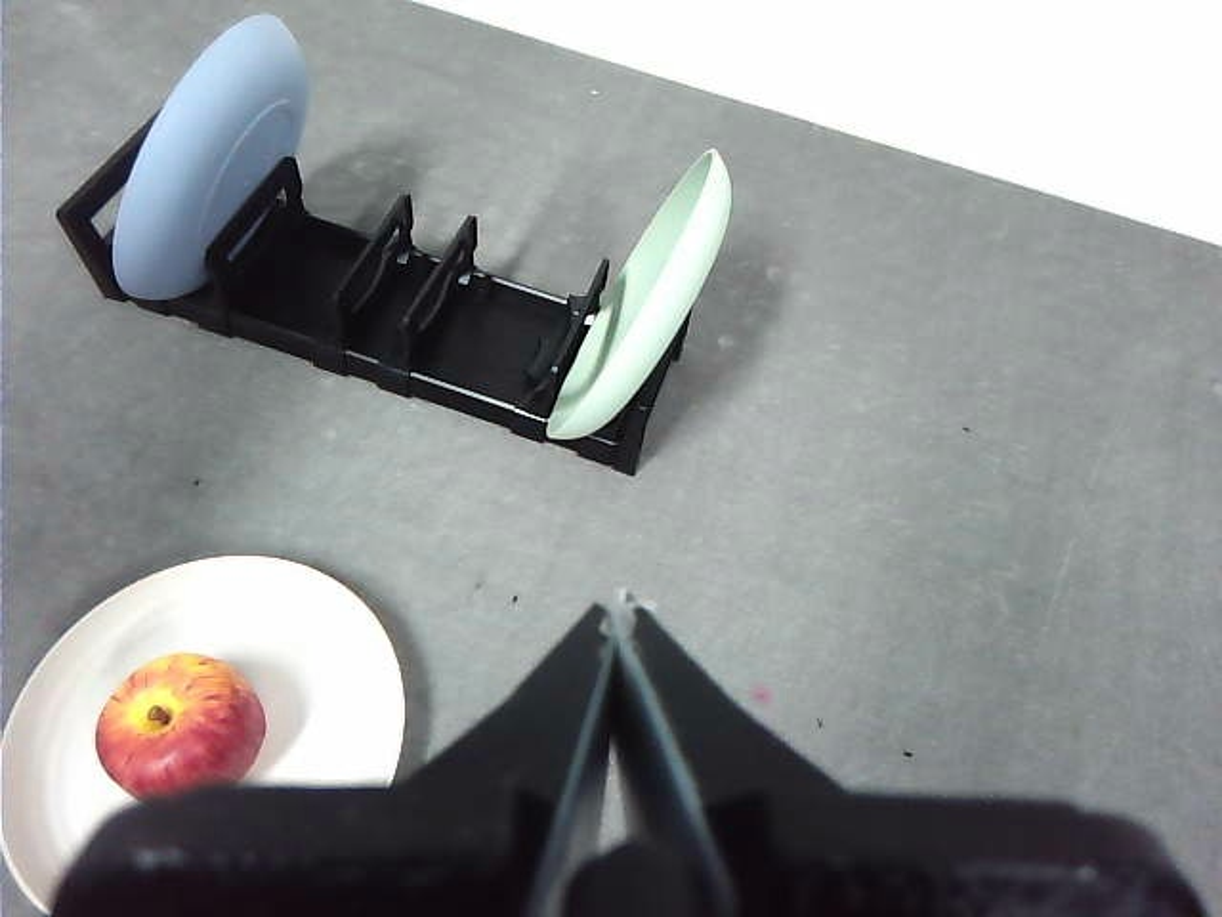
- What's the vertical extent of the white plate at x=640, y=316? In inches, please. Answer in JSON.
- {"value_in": 7.8}
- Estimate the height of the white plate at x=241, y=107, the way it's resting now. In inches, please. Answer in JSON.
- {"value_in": 7.6}
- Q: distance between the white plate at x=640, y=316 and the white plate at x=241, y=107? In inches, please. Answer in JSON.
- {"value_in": 10.5}
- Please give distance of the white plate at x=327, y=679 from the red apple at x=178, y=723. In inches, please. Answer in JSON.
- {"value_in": 3.6}
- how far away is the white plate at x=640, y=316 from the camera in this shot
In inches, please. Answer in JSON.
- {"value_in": 17.2}
